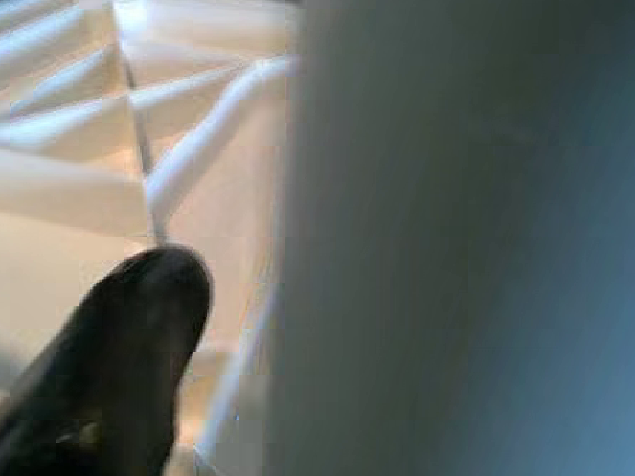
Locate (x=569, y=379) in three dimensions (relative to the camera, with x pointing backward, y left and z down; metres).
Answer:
(-0.054, -0.023, 0.013)

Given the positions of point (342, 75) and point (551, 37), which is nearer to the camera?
point (551, 37)

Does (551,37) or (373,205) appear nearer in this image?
(551,37)

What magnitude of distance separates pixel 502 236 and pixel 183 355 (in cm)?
4.8

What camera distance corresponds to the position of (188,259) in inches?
4.38

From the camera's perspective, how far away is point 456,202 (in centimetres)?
5.3

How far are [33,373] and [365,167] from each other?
42 millimetres

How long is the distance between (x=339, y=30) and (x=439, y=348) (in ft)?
0.11

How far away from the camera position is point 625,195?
4.0 cm

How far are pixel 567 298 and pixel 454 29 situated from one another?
0.082 ft

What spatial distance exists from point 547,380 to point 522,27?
3.2cm

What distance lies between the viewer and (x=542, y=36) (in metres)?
0.04

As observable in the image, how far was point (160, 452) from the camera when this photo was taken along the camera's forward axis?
0.212 ft

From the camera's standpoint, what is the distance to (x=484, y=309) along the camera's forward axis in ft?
0.18

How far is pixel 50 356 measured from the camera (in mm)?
64

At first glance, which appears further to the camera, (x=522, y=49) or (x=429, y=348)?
(x=429, y=348)

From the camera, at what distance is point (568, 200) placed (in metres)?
0.04

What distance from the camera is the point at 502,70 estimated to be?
39mm

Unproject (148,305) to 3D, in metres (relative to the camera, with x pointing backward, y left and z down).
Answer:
(-0.075, 0.023, 0.009)

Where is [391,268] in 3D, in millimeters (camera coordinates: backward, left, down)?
(-59, -7, 3)
